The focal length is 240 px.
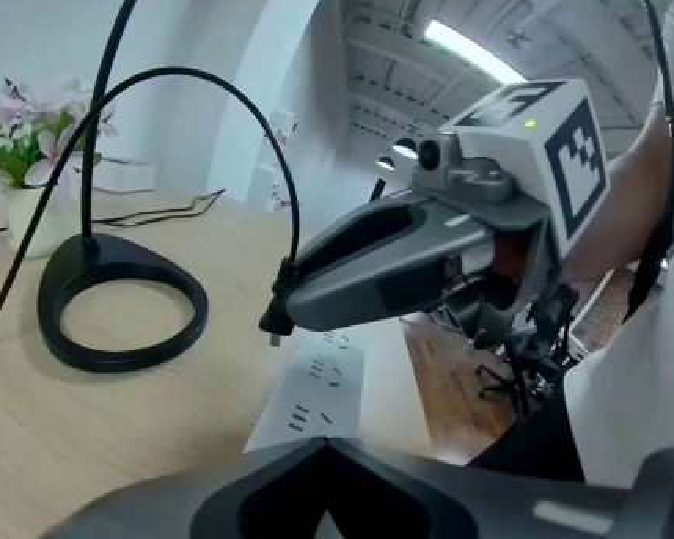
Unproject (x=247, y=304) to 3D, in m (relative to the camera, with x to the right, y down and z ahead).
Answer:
(-0.096, 0.035, 0.241)

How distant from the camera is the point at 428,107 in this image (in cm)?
331.2

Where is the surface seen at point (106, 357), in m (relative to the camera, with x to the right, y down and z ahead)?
(-0.148, 0.050, 0.105)

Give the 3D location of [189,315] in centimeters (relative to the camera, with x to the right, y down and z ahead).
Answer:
(-13.3, 3.7, 18.7)

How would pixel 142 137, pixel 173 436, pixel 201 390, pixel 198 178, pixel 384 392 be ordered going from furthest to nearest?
1. pixel 198 178
2. pixel 142 137
3. pixel 384 392
4. pixel 201 390
5. pixel 173 436

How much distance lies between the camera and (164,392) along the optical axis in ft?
0.375

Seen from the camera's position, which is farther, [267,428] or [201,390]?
[201,390]

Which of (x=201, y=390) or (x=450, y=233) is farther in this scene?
(x=201, y=390)

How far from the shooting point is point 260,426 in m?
0.095

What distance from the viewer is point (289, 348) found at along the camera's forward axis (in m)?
0.205

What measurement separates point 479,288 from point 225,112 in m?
1.116

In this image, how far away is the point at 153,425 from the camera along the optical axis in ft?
0.303

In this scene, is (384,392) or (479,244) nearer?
(479,244)

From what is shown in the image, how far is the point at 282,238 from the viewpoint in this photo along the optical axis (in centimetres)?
50.6

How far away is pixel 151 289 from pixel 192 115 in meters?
1.015

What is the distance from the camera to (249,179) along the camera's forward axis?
1.333 meters

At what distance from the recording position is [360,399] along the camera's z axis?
0.452 feet

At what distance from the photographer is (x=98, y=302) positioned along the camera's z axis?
0.484 feet

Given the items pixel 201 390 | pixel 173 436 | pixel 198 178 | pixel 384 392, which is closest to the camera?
pixel 173 436

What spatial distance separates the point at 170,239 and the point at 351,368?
316 mm

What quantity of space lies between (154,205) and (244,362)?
1.434 ft

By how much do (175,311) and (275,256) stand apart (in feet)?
0.732

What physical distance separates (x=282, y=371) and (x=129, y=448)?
0.392ft
